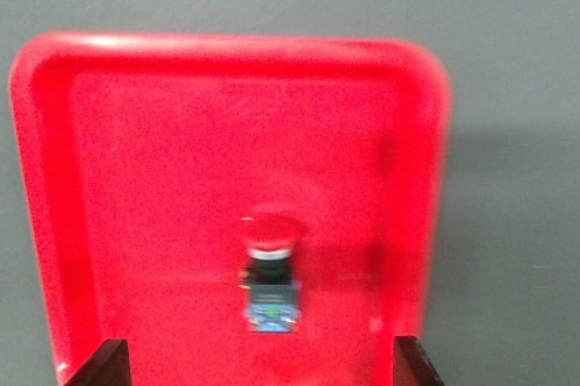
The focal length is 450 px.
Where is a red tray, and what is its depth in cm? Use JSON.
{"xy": [155, 138], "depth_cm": 30.7}
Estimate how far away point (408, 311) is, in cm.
32.2
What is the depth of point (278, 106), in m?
0.296
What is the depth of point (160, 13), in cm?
28.1
